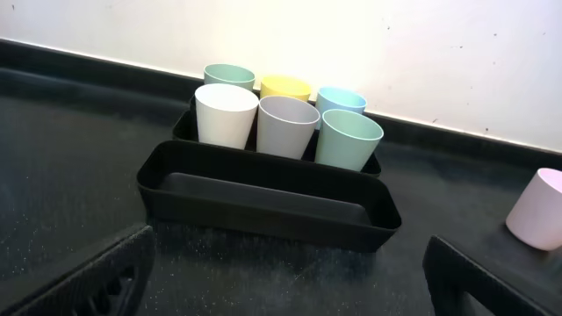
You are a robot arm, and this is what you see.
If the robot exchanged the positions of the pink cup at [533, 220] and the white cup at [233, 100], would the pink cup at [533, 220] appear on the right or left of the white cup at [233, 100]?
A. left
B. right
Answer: A. left
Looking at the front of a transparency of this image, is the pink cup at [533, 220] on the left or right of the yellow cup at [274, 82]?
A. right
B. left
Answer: A. right
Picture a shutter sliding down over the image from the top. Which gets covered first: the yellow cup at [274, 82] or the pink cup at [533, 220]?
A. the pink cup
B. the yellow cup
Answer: B. the yellow cup
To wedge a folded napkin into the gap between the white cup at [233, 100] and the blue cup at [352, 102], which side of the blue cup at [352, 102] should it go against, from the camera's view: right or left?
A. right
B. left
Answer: B. left
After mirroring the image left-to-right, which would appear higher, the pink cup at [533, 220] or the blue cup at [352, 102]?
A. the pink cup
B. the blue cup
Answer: B. the blue cup
